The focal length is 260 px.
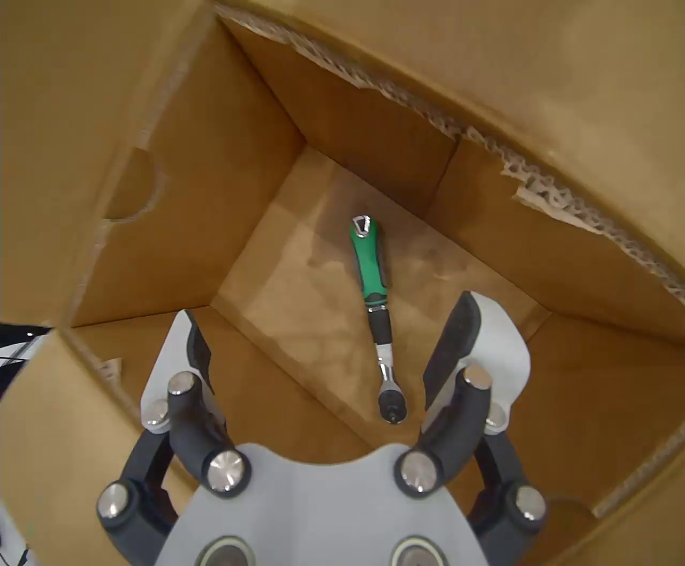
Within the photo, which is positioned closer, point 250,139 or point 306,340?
point 250,139

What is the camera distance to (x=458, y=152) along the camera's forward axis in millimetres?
114

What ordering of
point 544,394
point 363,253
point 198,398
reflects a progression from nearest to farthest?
point 198,398 < point 544,394 < point 363,253

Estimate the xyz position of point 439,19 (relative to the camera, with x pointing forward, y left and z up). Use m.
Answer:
(0.085, -0.041, 0.101)

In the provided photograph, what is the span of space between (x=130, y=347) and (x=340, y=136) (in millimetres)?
223

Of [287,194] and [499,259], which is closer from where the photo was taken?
[499,259]

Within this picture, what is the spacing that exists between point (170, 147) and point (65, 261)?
9.6 centimetres

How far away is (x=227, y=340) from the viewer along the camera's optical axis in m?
0.279

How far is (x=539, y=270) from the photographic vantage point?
16.8cm

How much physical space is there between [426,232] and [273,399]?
21.6 cm

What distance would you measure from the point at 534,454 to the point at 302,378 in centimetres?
21.1

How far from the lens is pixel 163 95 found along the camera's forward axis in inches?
5.34

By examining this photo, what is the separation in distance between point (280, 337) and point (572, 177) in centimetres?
27.5

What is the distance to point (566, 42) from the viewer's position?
7.2 cm

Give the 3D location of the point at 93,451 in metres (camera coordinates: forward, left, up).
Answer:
(0.151, 0.140, -0.094)

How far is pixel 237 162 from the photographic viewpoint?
208 mm

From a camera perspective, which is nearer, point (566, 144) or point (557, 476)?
point (566, 144)

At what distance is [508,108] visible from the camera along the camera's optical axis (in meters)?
0.086

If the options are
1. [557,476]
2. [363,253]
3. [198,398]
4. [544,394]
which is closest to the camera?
[198,398]

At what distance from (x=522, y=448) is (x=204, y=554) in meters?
0.198

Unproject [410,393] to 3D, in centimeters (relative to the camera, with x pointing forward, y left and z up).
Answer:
(26.3, -8.2, -10.4)

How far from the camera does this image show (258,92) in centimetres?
18.0

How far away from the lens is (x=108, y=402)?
0.512 feet
